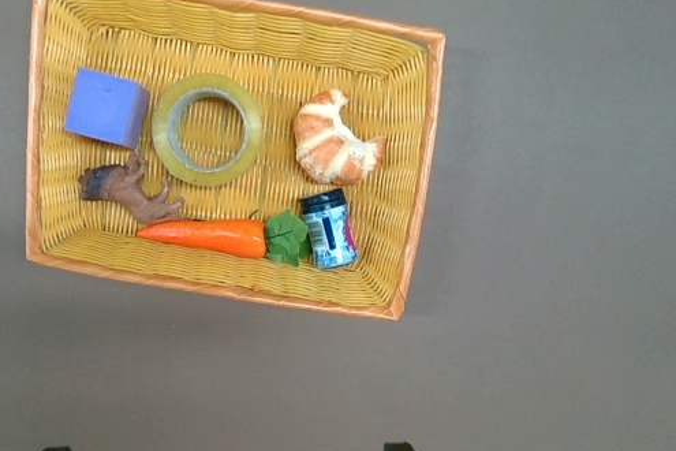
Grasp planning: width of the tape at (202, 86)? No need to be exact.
11 centimeters

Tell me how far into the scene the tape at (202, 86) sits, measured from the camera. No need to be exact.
54 centimeters

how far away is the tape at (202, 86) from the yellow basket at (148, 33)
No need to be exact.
8 centimeters

